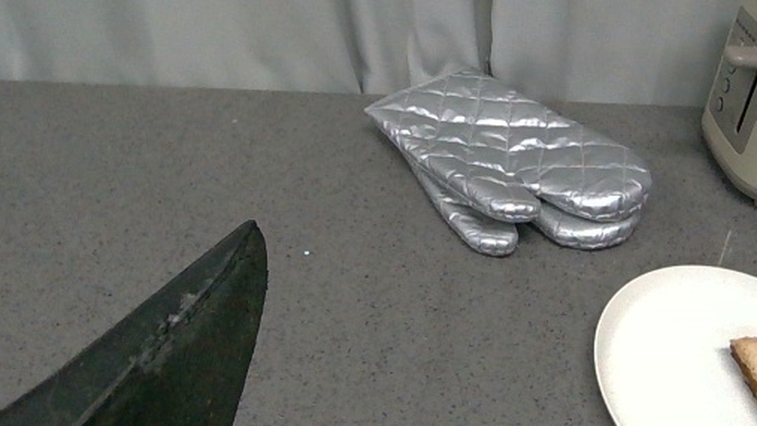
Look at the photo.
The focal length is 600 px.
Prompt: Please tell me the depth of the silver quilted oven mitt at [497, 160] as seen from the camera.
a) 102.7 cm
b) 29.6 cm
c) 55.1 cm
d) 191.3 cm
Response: c

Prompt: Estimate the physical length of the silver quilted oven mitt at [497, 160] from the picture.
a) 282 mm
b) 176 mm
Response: a

